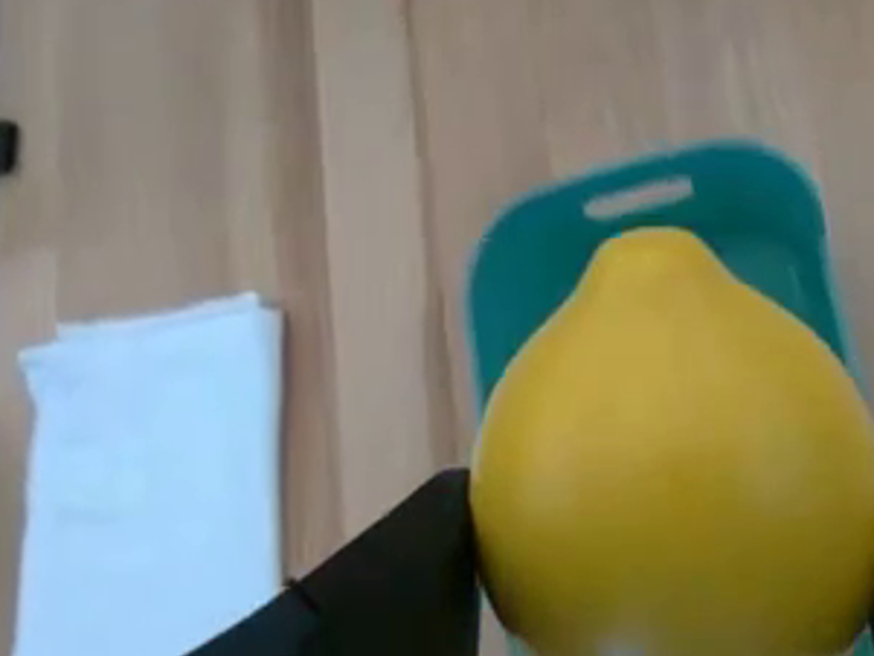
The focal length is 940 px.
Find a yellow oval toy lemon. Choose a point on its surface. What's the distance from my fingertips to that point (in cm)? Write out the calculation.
Where the fingertips would meet: pixel (670, 506), depth: about 10.9 cm
Yellow oval toy lemon: pixel (680, 503), depth: about 8.1 cm
Ahead = object depth - fingertip depth = 8.1 - 10.9 = -2.8 cm
Right of the fingertips: about -0.2 cm
Down from the fingertips: about -0.5 cm
Distance = sqrt(ahead^2 + right^2 + down^2) = sqrt((-2.8)^2 + (-0.2)^2 + (-0.5)^2) = 2.9 cm
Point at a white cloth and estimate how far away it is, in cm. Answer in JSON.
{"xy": [152, 468], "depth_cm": 36.5}
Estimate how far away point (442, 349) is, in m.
0.34
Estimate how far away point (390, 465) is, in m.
0.34
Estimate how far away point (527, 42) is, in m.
0.36
